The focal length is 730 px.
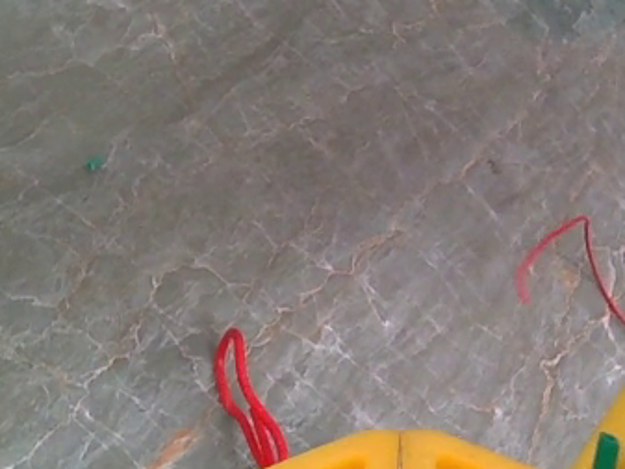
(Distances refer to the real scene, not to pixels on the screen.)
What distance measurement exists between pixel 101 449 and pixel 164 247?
0.209 ft

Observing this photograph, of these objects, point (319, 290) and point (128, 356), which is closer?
point (128, 356)

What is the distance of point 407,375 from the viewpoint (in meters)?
0.272

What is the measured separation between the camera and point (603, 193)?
0.357m

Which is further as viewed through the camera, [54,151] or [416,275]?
[416,275]

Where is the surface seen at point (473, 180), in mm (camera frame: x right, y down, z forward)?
(72, -24, 317)

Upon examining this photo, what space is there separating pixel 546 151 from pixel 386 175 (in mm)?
99

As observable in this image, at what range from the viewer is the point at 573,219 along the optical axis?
1.116ft

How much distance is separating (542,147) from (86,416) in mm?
237

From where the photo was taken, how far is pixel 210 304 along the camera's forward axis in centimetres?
24.6

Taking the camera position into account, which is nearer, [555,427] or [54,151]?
[54,151]

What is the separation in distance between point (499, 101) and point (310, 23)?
0.335 ft

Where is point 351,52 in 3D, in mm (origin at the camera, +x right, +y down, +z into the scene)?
(17, -77, 306)

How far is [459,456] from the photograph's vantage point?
82 mm

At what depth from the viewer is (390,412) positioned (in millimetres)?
265

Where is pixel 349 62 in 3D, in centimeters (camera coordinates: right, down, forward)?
(1.6, -7.3, 30.4)

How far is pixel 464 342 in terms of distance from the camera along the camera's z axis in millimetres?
289

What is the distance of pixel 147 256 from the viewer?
241 millimetres

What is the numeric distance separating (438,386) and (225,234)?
0.326 ft

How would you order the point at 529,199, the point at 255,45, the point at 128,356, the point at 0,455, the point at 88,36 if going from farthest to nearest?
the point at 529,199
the point at 255,45
the point at 88,36
the point at 128,356
the point at 0,455

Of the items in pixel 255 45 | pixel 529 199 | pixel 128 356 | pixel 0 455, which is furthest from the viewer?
pixel 529 199

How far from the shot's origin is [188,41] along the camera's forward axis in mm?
271

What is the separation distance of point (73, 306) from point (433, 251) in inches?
5.46
